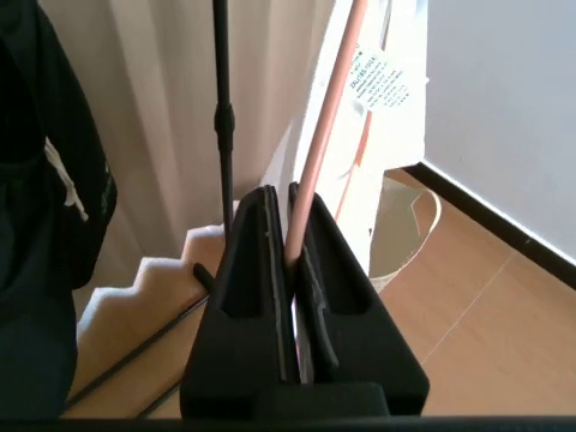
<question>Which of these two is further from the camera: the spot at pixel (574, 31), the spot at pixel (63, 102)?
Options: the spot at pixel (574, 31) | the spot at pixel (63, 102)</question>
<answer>the spot at pixel (574, 31)</answer>
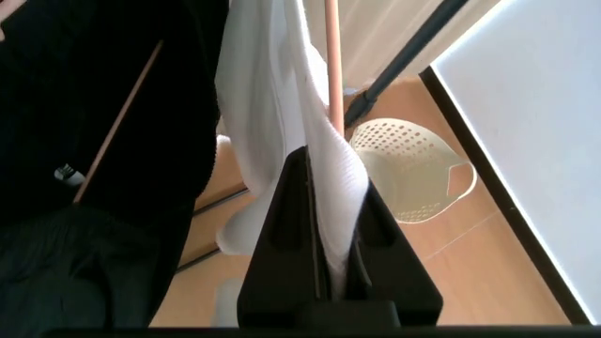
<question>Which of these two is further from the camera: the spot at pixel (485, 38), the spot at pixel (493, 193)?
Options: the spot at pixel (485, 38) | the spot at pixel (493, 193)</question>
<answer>the spot at pixel (493, 193)</answer>
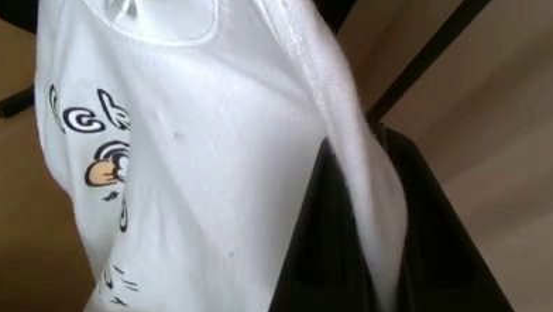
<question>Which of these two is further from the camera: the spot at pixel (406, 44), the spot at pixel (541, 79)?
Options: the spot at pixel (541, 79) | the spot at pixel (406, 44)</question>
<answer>the spot at pixel (406, 44)</answer>
